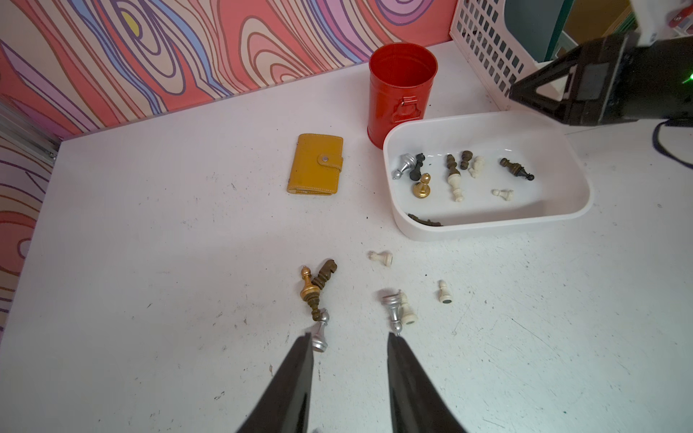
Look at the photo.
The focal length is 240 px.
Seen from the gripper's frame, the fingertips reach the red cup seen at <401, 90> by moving seven centimetres right, eight centimetres up and twenty-nine centimetres forward.
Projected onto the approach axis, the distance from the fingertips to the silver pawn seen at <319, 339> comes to twelve centimetres.
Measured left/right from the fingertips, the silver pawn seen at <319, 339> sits three centimetres left.
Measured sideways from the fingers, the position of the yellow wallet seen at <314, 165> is five centimetres left.
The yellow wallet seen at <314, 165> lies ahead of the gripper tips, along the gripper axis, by thirty-one centimetres.
